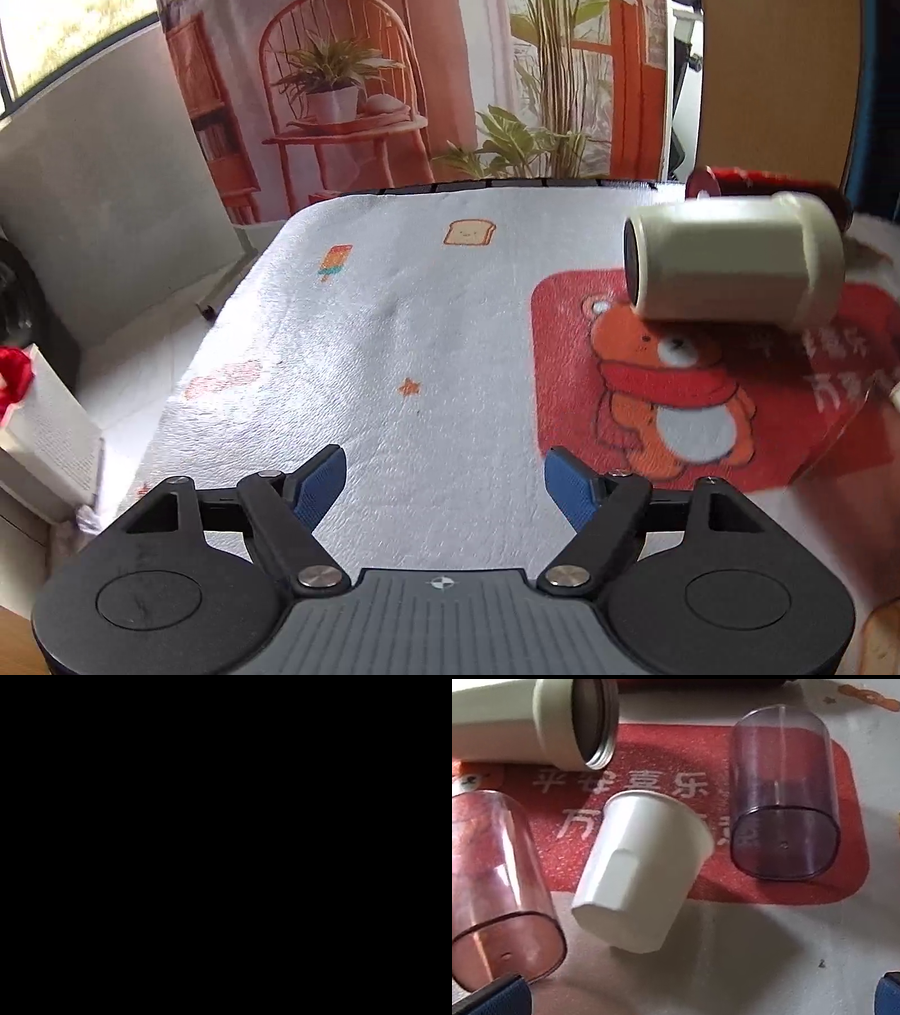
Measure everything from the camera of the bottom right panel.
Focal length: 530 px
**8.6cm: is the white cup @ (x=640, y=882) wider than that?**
no

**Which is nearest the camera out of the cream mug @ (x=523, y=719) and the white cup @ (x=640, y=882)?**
Looks like the white cup.

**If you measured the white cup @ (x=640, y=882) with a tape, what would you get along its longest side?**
About 8.0cm, I think.

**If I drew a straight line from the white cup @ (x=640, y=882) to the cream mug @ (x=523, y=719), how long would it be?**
It comes to 15.0cm.

